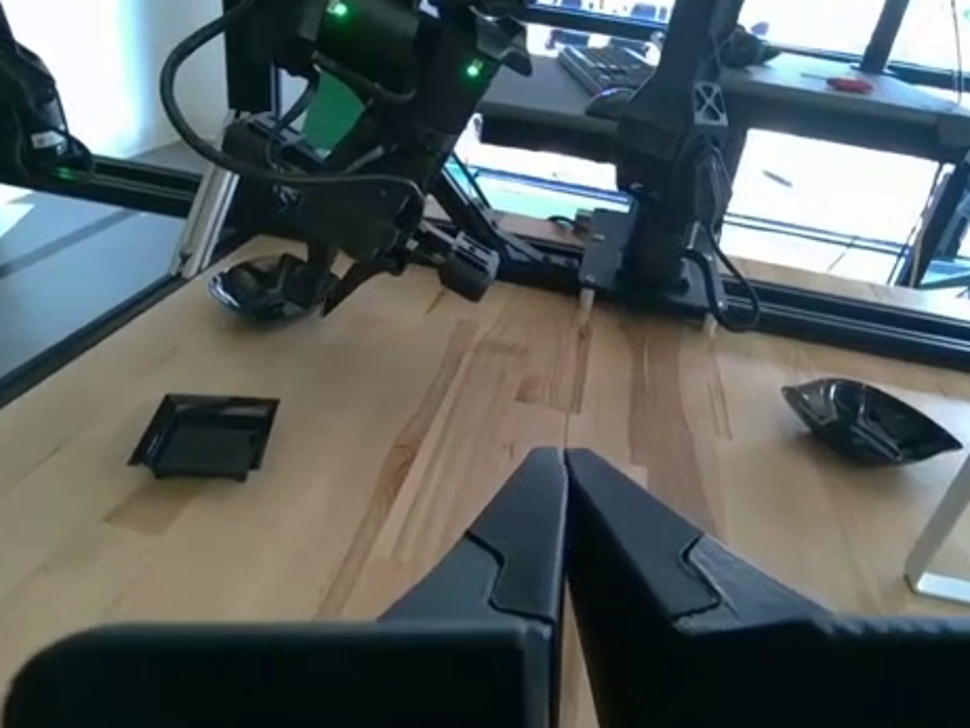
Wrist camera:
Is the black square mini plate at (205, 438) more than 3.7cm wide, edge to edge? yes
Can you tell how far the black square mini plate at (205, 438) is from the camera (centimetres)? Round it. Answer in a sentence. The black square mini plate at (205, 438) is at a depth of 36cm.
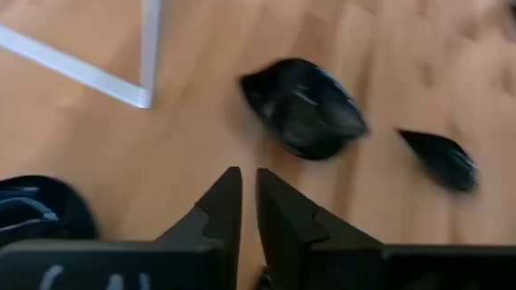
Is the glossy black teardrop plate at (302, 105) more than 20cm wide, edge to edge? no
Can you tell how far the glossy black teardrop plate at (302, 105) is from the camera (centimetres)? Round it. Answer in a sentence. The glossy black teardrop plate at (302, 105) is at a depth of 23cm.
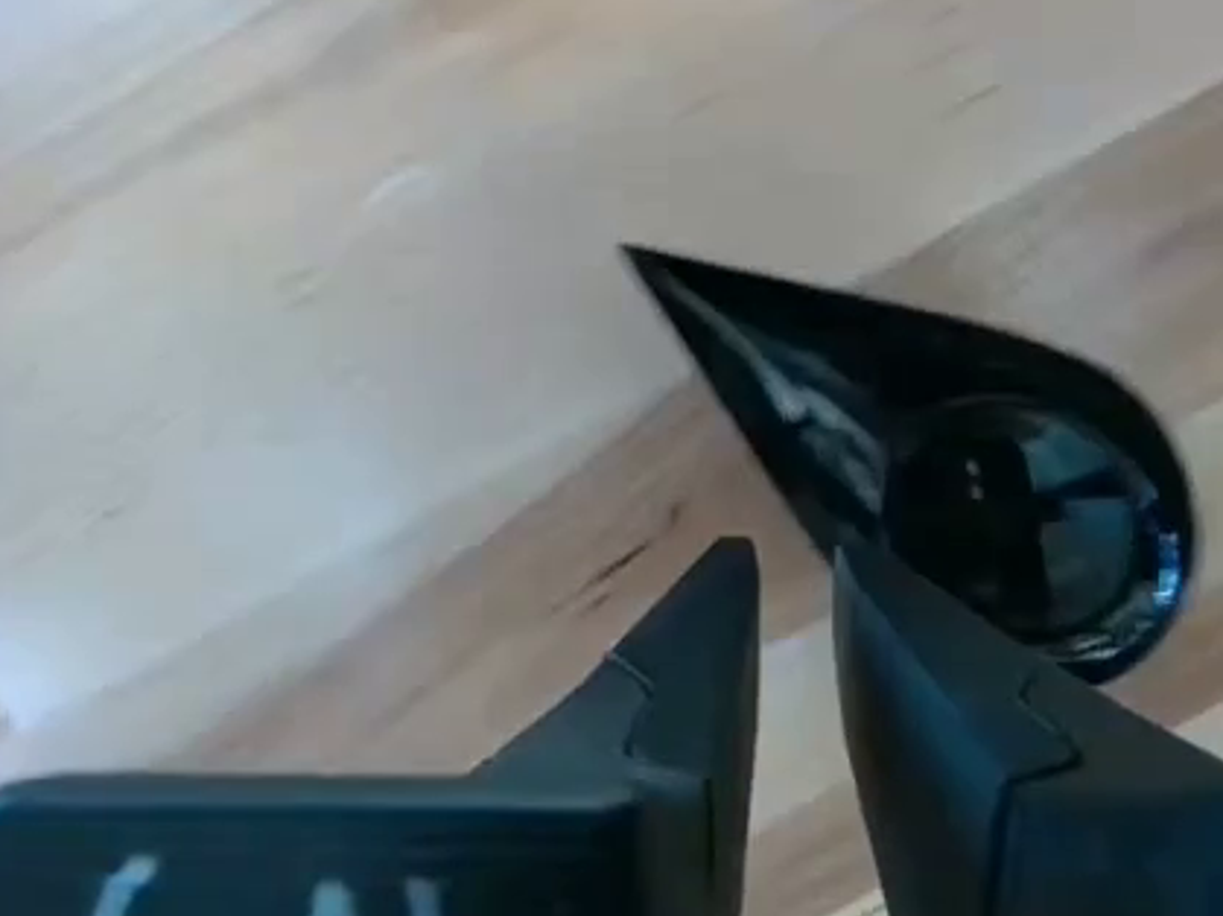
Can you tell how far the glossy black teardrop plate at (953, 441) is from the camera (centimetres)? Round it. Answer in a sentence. The glossy black teardrop plate at (953, 441) is at a depth of 13cm.
